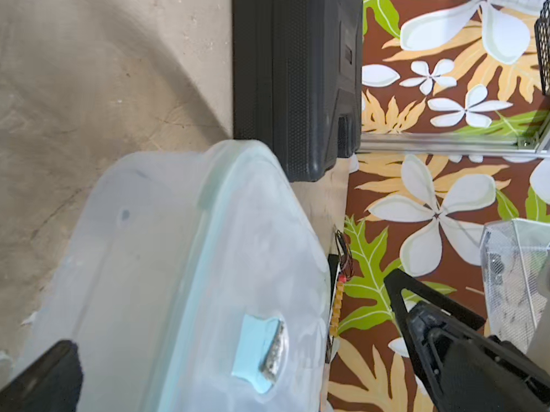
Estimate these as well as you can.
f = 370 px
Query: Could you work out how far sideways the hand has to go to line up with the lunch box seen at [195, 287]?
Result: Left 0.8in
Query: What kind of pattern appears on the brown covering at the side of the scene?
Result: The brown covering bears a pattern of flowers and leaves.
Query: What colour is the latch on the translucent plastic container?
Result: Light blue
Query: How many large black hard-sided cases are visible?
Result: One large black hard-sided case is visible.
